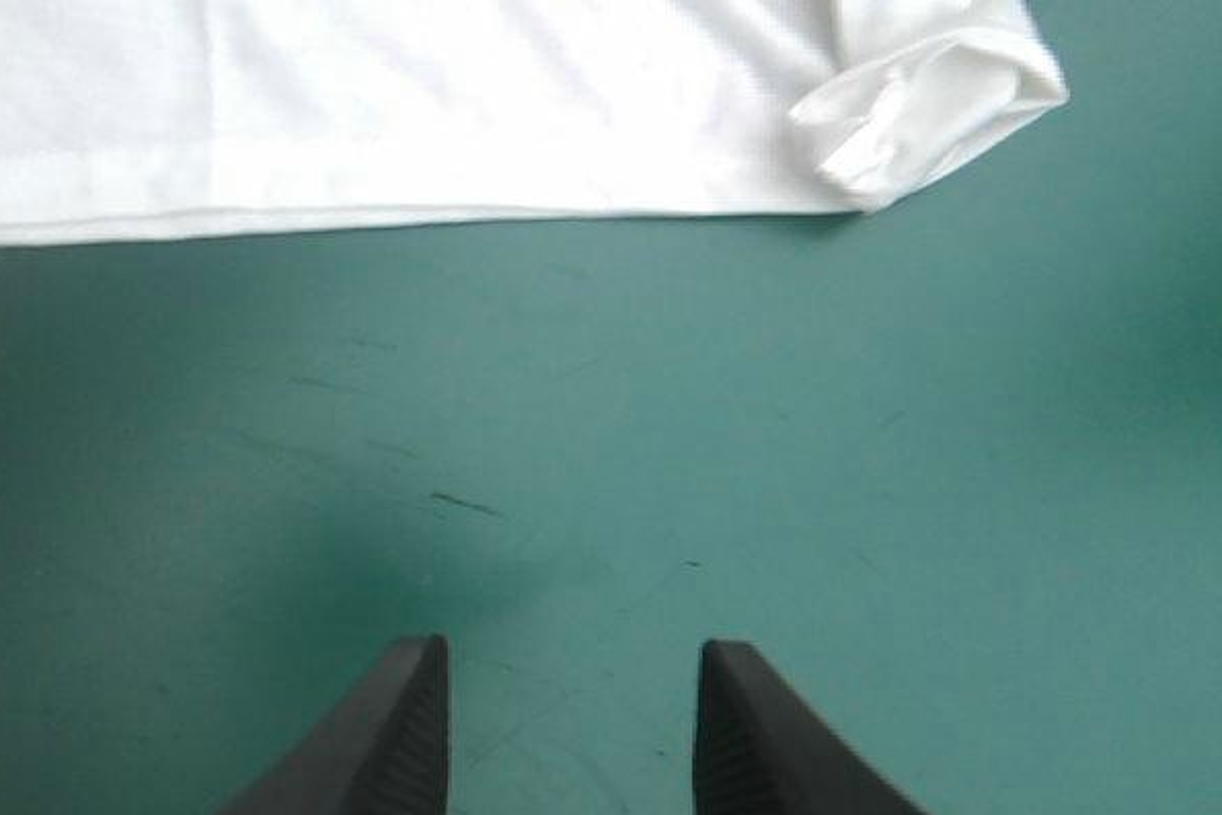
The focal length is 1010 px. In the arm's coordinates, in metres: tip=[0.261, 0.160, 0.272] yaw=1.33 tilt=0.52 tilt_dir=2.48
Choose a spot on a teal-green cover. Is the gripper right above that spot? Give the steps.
Teal-green cover: pixel (565, 411)
Spot straight below the gripper: (423, 615)
Offset right in the image: about 0.041 m
Offset up in the image: about 0.063 m
Image right, in the arm's axes = (cos(yaw), sin(yaw)) = (cos(1.33), sin(1.33)) = (0.238, 0.971)
Image up, in the arm's axes = (-sin(yaw), cos(yaw)) = (-0.971, 0.238)
Move = offset right * image right + offset up * image up = 0.041 * (0.238, 0.971) + 0.063 * (-0.971, 0.238) = (-0.051, 0.055) m
Target = tip + move = (0.261, 0.160) + (-0.051, 0.055) = (0.210, 0.215) m
Length of the move = sqrt((-0.051)^2 + 0.055^2) = 0.075 m
Lined up (within 0.02 m)? 0.075 >= 0.02, so no
